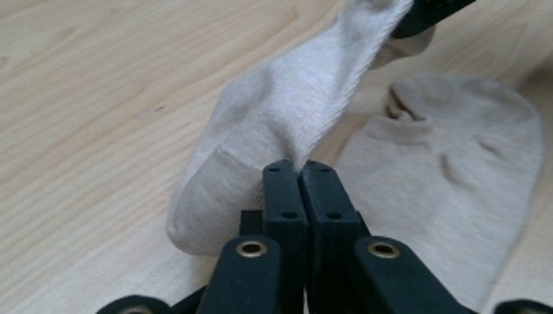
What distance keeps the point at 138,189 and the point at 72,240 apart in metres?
0.037

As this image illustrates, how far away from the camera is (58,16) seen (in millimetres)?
274

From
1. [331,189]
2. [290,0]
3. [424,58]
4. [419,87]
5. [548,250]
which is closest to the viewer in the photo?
[331,189]

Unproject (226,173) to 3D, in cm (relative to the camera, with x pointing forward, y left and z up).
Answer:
(11.1, 1.5, -0.5)

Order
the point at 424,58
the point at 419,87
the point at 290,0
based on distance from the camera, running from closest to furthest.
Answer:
the point at 419,87, the point at 424,58, the point at 290,0

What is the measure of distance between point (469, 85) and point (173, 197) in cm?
17.6

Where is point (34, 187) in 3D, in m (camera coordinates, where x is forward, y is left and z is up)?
(0.177, 0.121, -0.015)

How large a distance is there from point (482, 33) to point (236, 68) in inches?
7.03

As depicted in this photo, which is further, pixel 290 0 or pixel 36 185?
pixel 290 0

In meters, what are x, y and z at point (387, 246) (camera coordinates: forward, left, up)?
(0.073, -0.022, -0.018)

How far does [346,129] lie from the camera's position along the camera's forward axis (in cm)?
20.7

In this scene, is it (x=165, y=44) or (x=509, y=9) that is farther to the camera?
(x=509, y=9)

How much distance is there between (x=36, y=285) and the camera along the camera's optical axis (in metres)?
0.146

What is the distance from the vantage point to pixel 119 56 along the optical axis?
0.244m

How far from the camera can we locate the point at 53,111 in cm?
21.0

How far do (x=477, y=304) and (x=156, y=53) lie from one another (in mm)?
228

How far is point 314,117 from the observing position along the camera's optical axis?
0.106 m

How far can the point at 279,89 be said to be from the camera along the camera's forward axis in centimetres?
11.8

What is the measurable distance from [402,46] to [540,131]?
0.083 metres

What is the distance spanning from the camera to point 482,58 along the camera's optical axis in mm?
252

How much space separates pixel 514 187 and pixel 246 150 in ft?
0.447

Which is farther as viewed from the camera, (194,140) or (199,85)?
(199,85)

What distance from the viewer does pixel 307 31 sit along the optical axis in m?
0.265
